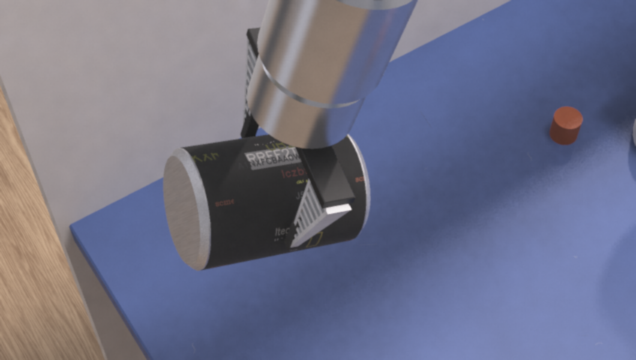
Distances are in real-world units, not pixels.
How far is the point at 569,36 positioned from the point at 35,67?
1.882 feet

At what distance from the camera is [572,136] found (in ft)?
3.444

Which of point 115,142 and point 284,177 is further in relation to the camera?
point 115,142

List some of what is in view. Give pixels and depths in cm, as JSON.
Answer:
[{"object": "cylinder", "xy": [565, 125], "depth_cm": 104.1}]

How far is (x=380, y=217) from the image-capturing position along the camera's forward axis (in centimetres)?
101.4

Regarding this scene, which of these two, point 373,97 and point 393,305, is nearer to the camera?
point 393,305

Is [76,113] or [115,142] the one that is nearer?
[76,113]

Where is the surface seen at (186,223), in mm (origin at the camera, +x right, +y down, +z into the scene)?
(-77, 26, 638)

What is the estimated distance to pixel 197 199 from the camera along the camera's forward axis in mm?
614

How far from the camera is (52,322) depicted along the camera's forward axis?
1648 mm

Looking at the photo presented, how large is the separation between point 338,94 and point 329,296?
1.482 feet

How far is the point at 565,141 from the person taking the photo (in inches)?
41.54

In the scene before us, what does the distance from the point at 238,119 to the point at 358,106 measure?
485 millimetres

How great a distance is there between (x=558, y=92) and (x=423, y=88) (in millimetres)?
136

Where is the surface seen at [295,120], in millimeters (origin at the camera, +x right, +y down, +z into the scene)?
(-11, -31, 561)

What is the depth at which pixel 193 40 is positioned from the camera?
92.2 cm

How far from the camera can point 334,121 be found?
0.565m

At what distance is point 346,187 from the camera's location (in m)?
0.577
